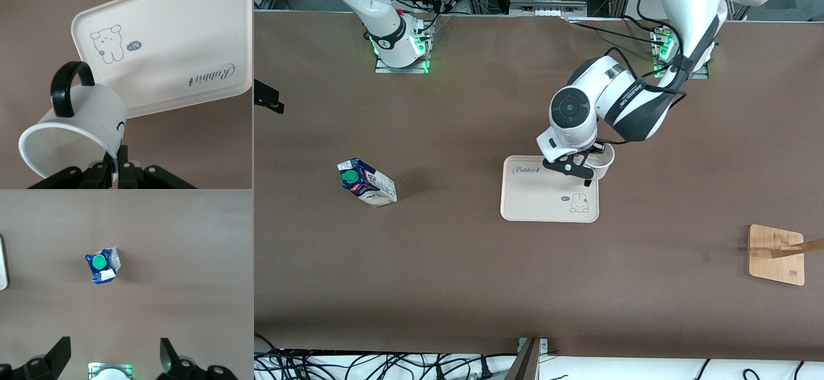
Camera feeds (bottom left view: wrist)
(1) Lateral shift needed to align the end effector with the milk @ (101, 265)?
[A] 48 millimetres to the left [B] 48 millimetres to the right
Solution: [A]
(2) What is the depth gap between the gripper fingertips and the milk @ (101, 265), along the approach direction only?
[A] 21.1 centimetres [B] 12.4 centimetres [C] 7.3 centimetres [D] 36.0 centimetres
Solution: [A]
